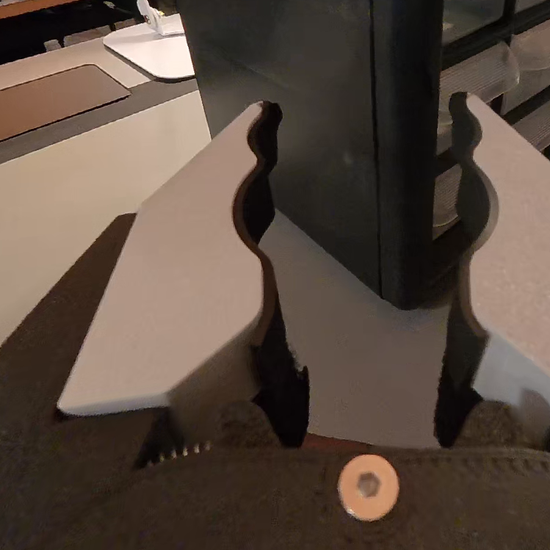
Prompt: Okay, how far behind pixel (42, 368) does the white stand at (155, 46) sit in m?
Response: 0.395

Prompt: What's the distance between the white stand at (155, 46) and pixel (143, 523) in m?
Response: 0.495

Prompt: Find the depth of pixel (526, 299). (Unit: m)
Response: 0.072

